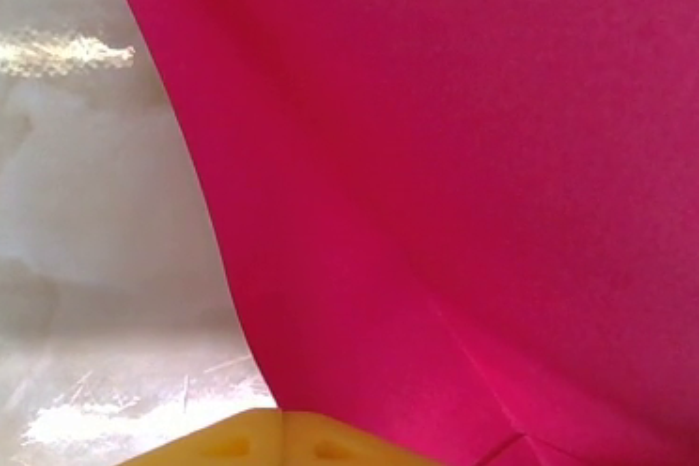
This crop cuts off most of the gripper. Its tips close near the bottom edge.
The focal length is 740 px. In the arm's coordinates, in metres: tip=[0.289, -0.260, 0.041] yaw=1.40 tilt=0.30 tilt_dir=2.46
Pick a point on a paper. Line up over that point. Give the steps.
Paper: pixel (513, 87)
Going straight down, the gripper lands at: (259, 355)
Offset right in the image ≈ 0.032 m
Offset up in the image ≈ 0.045 m
Image right, in the arm's axes = (cos(yaw), sin(yaw)) = (cos(1.40), sin(1.40)) = (0.170, 0.985)
Image up, in the arm's axes = (-sin(yaw), cos(yaw)) = (-0.985, 0.170)
Move = offset right × image right + offset up × image up = 0.032 × (0.170, 0.985) + 0.045 × (-0.985, 0.170) = (-0.039, 0.039) m
Target = tip + move = (0.289, -0.260) + (-0.039, 0.039) = (0.250, -0.221) m
Distance to move = √((-0.039)² + 0.039²) = 0.055 m
Lined up to begin with (within 0.02 m)? 0.055 ≥ 0.02, so no
